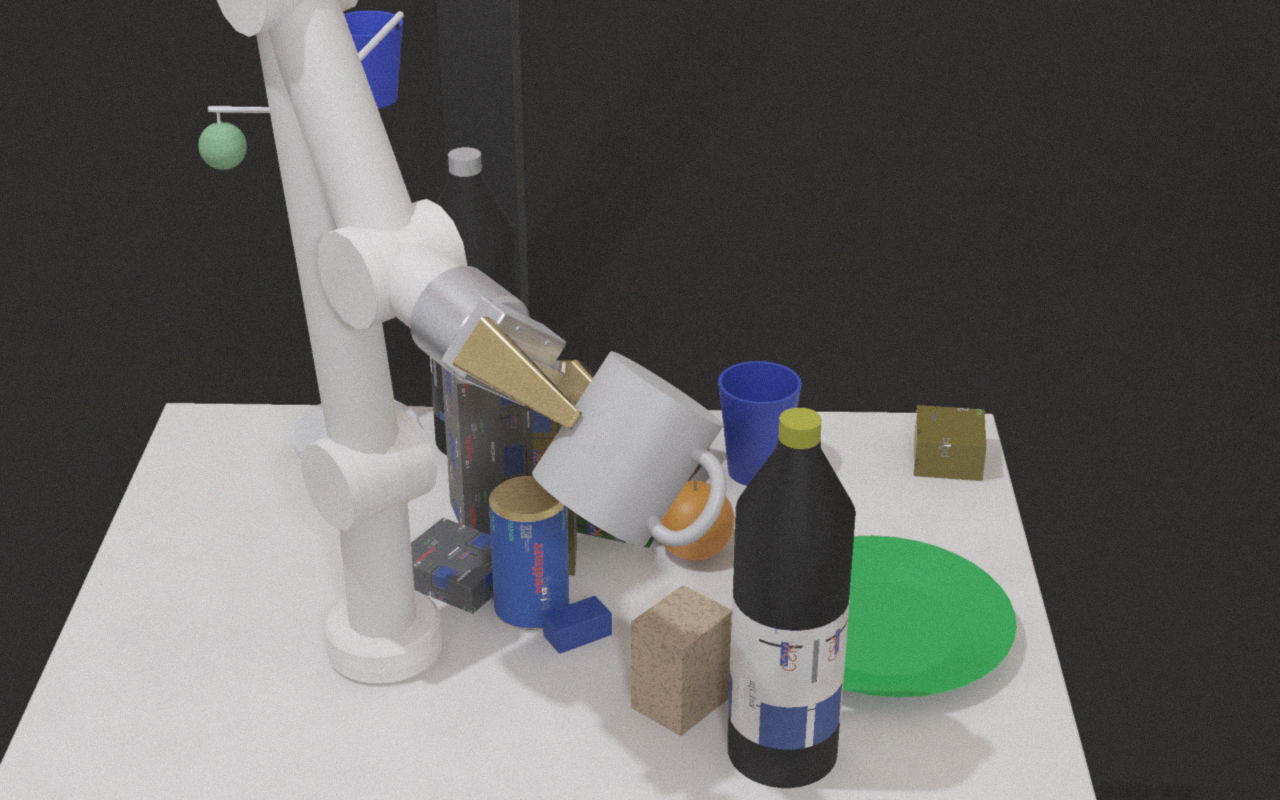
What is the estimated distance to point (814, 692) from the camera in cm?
139.9

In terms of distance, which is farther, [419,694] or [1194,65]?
[1194,65]

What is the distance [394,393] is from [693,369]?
0.531 metres

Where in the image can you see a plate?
(921, 619)

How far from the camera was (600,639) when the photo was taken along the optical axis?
5.254 feet

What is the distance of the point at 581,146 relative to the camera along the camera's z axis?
4.164 metres

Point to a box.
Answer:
[680, 659]

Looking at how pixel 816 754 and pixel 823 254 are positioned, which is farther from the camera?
pixel 823 254

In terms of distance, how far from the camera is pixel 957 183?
13.121 ft

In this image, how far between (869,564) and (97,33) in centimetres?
365.3

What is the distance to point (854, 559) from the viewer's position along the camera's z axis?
5.512ft

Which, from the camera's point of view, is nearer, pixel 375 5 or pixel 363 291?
pixel 363 291

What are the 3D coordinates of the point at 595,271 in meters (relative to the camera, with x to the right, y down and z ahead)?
(-0.087, -0.252, 3.644)

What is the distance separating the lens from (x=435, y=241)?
4.407 feet

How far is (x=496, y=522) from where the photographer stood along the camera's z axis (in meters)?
1.563

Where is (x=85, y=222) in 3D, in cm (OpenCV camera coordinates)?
(-114.2, -36.6, 382.6)

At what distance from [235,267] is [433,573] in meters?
2.151

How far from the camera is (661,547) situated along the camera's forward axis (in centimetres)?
171.7

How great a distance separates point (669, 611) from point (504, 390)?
35.4 cm
